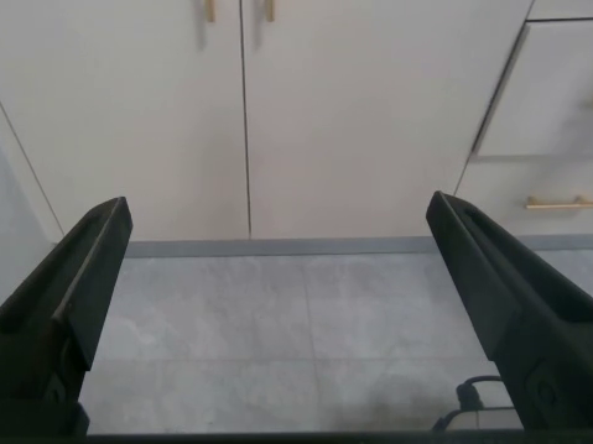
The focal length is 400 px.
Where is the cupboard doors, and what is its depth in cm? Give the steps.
Position in the image: (353, 110)
Edge pixels: (246, 118), (480, 118)
Apparent span = 480 - 246 = 234 px
Actual span: about 40.8 cm
Distance from the camera = focal length * actual span / apparent span = 400 * 40.8 / 234 = 69.7 cm
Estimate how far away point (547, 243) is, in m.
0.98
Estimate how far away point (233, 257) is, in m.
1.02
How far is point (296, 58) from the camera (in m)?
0.62
